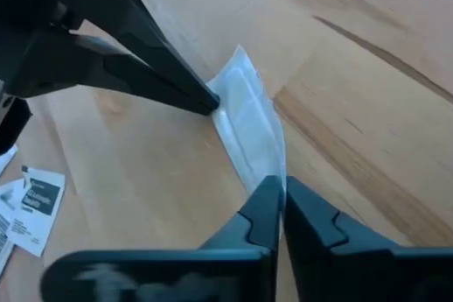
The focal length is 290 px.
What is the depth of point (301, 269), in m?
0.083
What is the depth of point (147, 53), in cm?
12.9
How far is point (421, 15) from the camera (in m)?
0.109
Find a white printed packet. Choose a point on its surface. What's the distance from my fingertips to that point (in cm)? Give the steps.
Where the fingertips would meet: at (286, 190), depth ≈ 10.9 cm
White printed packet: at (42, 198), depth ≈ 20.5 cm
Forward = object depth − fingertip depth = 20.5 − 10.9 = 9.6 cm
Right of the fingertips ≈ -16.8 cm
Down from the fingertips ≈ 2.2 cm
Total distance = √(forward² + right² + down²) = √(9.6² + (-16.8)² + 2.2²) = 19.5 cm
